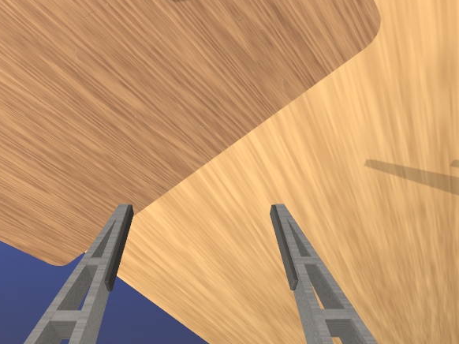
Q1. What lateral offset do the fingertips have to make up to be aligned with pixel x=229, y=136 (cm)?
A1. Should be 2cm to the right.

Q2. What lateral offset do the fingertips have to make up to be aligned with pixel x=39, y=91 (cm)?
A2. Should be 11cm to the left.

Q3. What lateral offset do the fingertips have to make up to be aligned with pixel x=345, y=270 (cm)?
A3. Should be 16cm to the right.

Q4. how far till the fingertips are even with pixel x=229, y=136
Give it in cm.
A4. Around 10cm to go.

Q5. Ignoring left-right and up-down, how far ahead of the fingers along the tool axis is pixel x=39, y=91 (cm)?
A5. About 9cm.

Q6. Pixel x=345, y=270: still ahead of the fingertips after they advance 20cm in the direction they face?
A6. No

